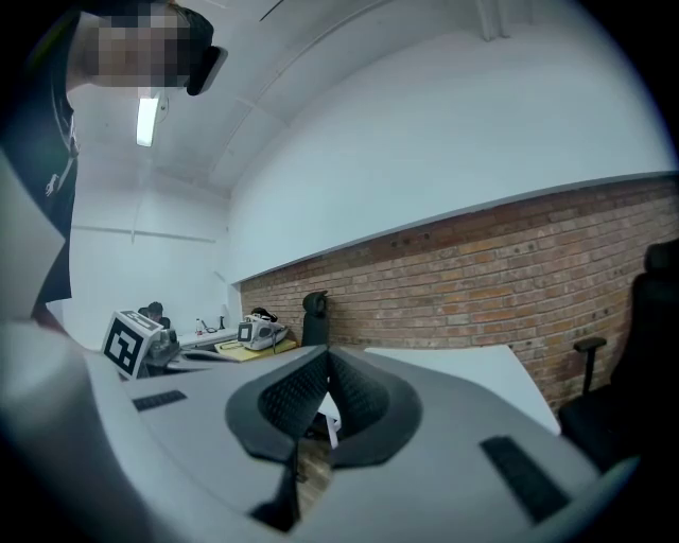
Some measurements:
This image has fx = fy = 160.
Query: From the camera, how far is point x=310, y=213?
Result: 1091 mm
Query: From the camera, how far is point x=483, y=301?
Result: 609 mm
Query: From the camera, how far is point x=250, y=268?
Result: 1585 mm
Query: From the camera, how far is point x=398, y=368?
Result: 75 mm
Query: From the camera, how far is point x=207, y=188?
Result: 1884 mm
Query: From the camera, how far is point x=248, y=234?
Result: 1647 mm
